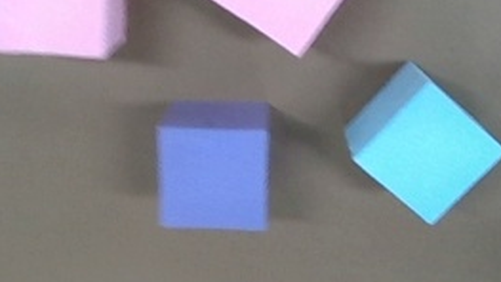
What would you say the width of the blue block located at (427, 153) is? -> 7.8 cm
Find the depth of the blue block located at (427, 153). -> 40.6 cm
